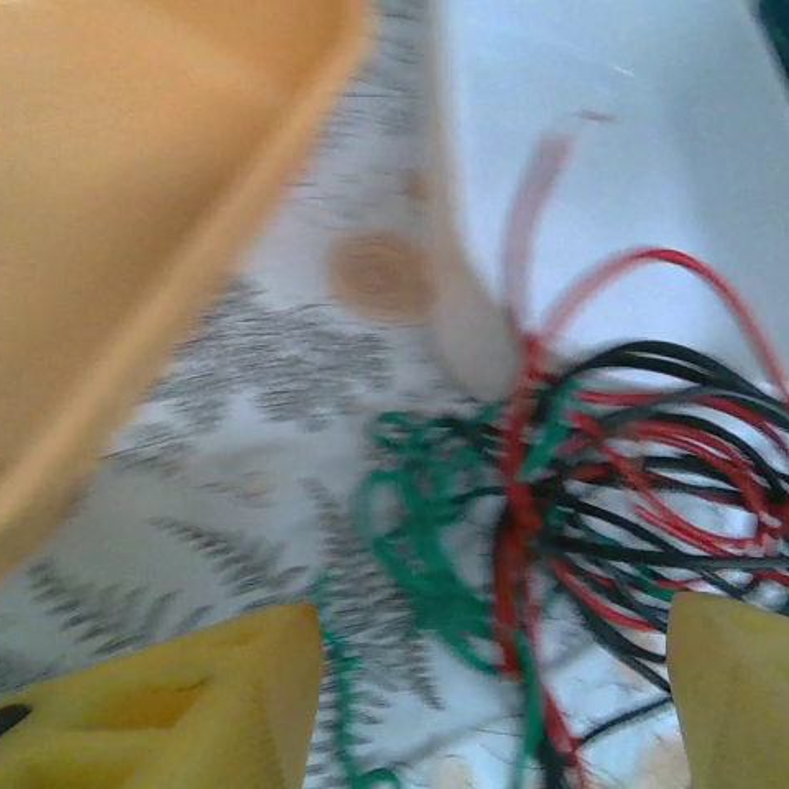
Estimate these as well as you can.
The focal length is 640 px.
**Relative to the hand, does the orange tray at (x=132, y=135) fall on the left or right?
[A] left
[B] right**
A

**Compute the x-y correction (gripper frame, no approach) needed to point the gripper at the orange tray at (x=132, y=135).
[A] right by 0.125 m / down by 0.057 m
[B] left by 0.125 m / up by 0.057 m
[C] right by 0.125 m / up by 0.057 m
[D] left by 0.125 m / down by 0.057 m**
B

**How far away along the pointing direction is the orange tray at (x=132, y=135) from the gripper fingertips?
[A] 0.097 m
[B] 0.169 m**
B

